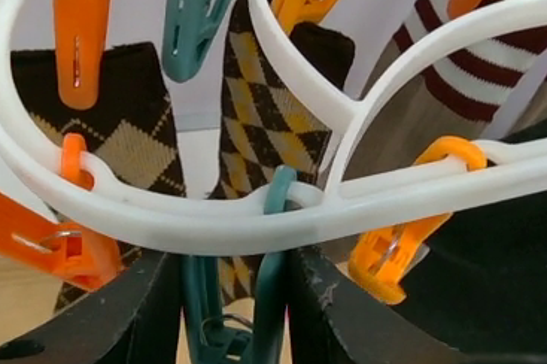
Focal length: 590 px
A graduated filter darkens the photo progressively toward its bottom edge. Which of the teal clothespin at column 234, row 360 or the orange clip at column 81, row 0 gets darkened more? Answer: the teal clothespin
Would pushing the teal clothespin at column 234, row 360 to the left, as seen from the camera, move it toward the orange clip at column 81, row 0? Answer: yes
Putting the teal clothespin at column 234, row 360 and the orange clip at column 81, row 0 in a lunchbox without changing their sideways order in the image, on which side does the teal clothespin at column 234, row 360 end up: right or left? Answer: right
